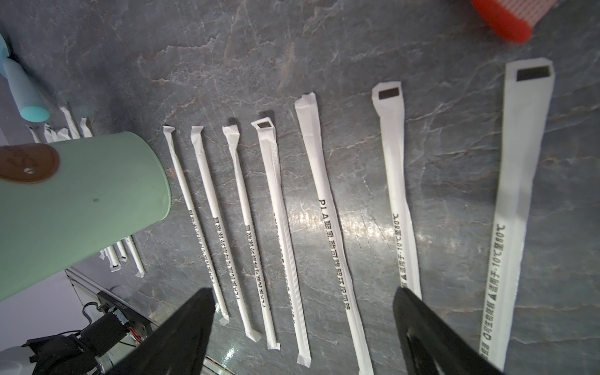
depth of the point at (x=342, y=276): 0.160 m
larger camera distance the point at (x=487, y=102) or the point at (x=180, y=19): the point at (x=180, y=19)
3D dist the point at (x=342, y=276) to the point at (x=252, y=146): 0.117 m
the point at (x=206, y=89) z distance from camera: 0.169 m
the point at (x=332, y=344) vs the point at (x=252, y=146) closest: the point at (x=252, y=146)
